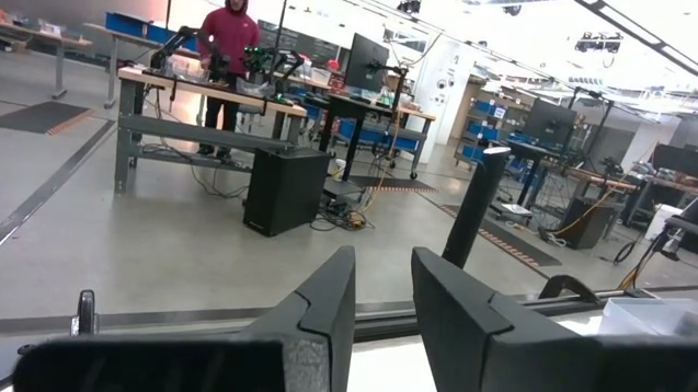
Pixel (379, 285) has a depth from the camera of 217 centimetres.
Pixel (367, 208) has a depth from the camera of 342 centimetres.
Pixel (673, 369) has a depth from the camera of 4 centimetres.
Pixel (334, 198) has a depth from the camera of 325 centimetres.
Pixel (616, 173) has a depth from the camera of 446 centimetres.
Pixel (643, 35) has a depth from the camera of 393 centimetres.
